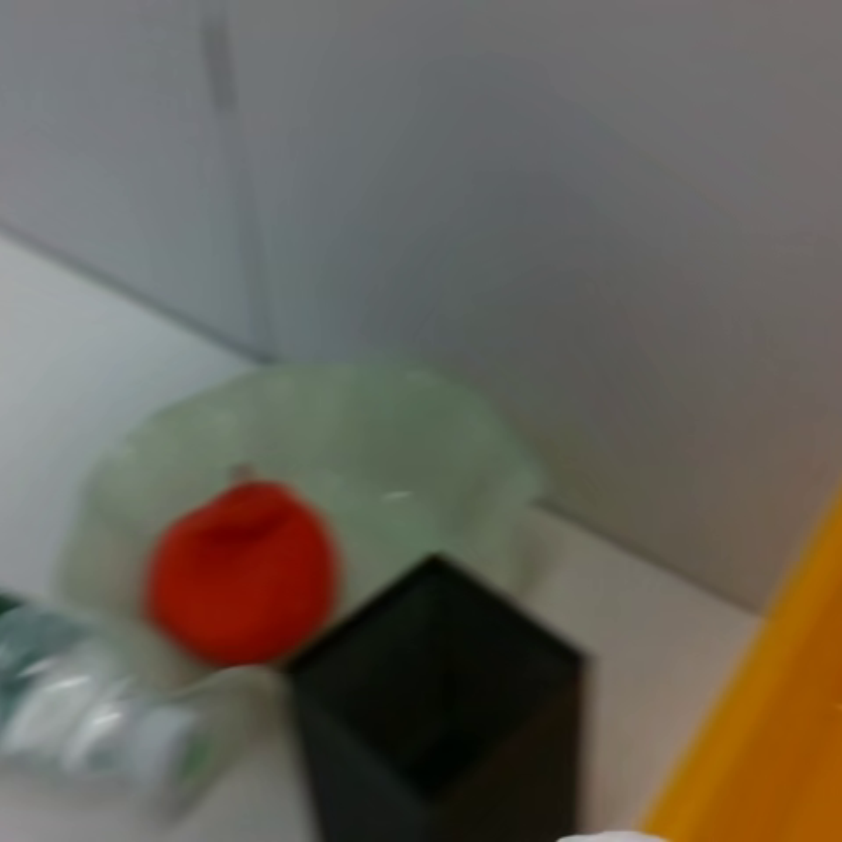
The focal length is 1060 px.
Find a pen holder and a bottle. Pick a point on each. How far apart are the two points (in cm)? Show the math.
Pen holder: at (439, 700), depth ≈ 41.2 cm
Bottle: at (20, 676), depth ≈ 42.2 cm
Difference in the image plane ≈ 16.5 cm
Depth difference = 42.2 - 41.2 = 1.0 cm
Total distance = √(difference in the image plane² + depth difference²) = √(16.5² + 1.0²) = 16.5 cm
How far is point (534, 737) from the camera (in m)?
0.332
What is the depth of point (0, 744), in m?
0.431
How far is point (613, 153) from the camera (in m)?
0.407
